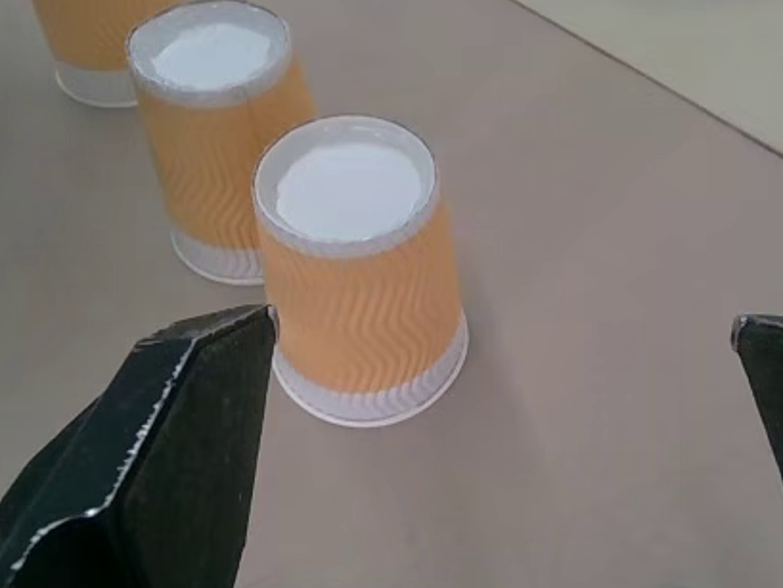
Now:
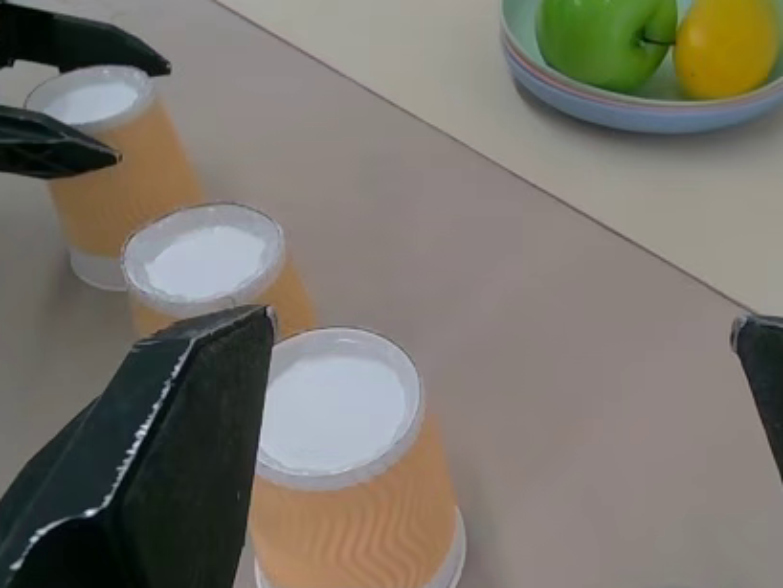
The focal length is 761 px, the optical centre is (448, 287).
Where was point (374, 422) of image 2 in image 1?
[392, 199]
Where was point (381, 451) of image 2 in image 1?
[401, 223]
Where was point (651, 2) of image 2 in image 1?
out of view
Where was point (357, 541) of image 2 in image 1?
[375, 313]
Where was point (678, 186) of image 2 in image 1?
[669, 9]
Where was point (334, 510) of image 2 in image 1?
[356, 280]
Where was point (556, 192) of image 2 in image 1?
[547, 13]
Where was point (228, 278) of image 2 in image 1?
[237, 72]
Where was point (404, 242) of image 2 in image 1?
[396, 60]
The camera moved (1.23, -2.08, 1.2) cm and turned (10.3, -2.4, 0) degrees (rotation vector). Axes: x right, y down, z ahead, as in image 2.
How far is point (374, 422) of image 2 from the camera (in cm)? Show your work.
In image 1: (392, 199)
Lens distortion: small
Corrected for the turn = (392, 199) rotated by (-10.3, 2.4, 0) degrees = (424, 336)
Parallax in y = 336 - 422 = -86 px
Pixels from centre = 336 - 287 = 49 px
Depth = (focal length * move down - pixels from centre * move ahead) / parallax = (761 * (-2.08) - 49 * 1.2) / (-86) = (-1582.88 - 58.8) / (-86) = -1641.68 / (-86) = 19.1 cm
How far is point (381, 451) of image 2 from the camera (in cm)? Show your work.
In image 1: (401, 223)
Lens distortion: small
Corrected for the turn = (401, 223) rotated by (-10.3, 2.4, 0) degrees = (433, 360)
Parallax in y = 360 - 451 = -91 px
Pixels from centre = 360 - 287 = 73 px
Depth = (focal length * move down - pixels from centre * move ahead) / parallax = (761 * (-2.08) - 73 * 1.2) / (-91) = (-1582.88 - 87.6) / (-91) = -1670.48 / (-91) = 18.4 cm
